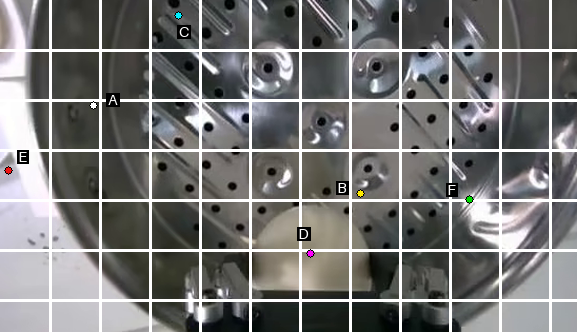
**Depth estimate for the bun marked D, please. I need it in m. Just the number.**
0.209

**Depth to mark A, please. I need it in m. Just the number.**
0.205

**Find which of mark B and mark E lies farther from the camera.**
mark E

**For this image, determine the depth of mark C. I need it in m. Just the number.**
0.215

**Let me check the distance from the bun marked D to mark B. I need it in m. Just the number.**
0.079

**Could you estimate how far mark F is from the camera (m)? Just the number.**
0.268

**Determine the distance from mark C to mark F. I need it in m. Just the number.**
0.247

